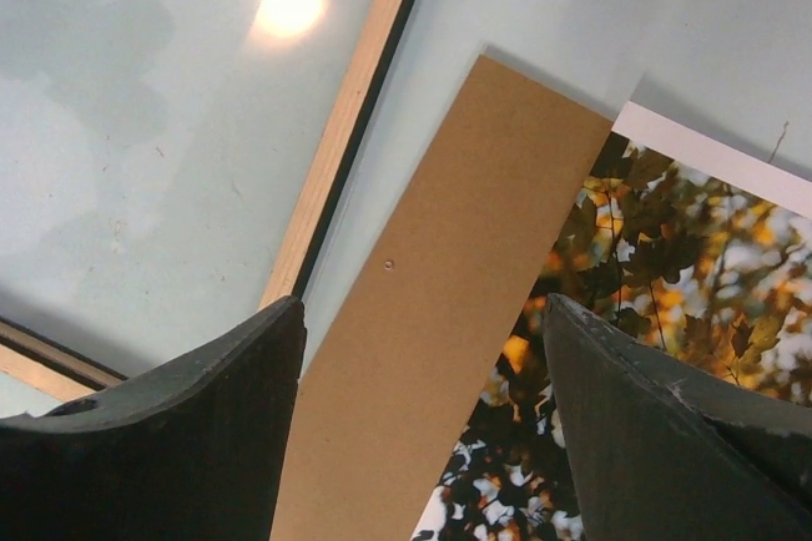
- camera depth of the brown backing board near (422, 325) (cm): 29.2
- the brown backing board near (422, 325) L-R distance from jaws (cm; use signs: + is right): -0.1
